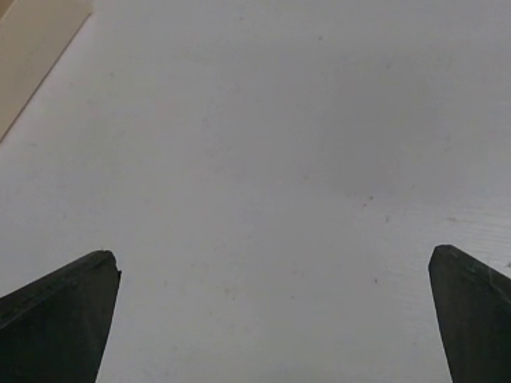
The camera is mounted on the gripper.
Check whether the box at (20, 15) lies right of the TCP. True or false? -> false
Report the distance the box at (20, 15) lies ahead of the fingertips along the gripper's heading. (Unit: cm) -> approximately 32.5 centimetres
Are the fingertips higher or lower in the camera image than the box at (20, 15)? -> lower
